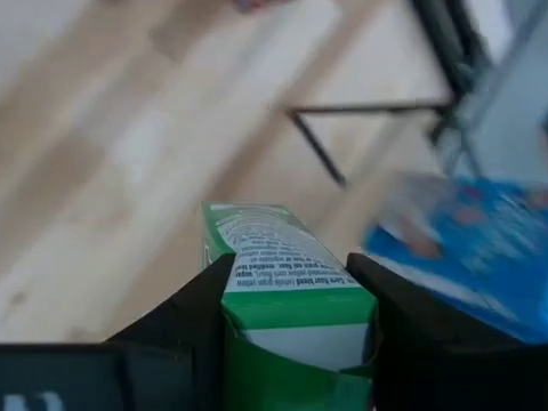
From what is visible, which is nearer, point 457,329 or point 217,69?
point 457,329

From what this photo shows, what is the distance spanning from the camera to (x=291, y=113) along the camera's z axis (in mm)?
402

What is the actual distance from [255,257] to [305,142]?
1.099 feet

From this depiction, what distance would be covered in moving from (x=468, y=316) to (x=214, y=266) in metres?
0.056

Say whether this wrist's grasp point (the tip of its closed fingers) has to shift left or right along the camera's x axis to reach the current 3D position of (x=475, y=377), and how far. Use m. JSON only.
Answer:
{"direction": "right", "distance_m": 0.024}

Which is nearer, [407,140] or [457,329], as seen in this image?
[457,329]

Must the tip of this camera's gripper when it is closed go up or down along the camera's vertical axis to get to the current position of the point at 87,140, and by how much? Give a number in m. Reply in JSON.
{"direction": "up", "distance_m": 0.071}

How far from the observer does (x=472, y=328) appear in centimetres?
6.5

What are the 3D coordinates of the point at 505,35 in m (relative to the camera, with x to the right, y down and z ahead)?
(0.375, -0.276, 0.614)

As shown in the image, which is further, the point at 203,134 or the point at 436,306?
the point at 203,134

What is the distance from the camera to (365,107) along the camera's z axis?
32.3 centimetres

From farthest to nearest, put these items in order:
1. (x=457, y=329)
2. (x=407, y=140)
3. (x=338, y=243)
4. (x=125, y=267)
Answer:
(x=125, y=267), (x=407, y=140), (x=338, y=243), (x=457, y=329)

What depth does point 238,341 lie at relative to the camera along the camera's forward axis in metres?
0.075

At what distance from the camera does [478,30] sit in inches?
22.45

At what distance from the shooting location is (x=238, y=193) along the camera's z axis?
383 mm

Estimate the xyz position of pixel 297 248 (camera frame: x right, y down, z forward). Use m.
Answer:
(0.007, 0.013, 0.108)

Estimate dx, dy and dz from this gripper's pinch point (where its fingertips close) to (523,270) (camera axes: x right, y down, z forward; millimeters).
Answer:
(130, 16, 96)

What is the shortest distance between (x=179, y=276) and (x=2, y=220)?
15.7 centimetres

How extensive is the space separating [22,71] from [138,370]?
293 mm

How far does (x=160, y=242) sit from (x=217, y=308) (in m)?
0.285

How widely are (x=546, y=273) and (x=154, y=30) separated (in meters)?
0.322

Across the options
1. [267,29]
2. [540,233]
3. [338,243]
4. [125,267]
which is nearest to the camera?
[540,233]

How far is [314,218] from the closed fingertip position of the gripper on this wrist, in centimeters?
34.8

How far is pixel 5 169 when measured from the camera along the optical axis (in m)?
0.258

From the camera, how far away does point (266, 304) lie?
0.076 meters

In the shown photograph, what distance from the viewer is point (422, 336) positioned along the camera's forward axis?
6.6 centimetres

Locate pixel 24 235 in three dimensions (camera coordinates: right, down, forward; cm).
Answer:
(-19.3, 2.3, 27.3)
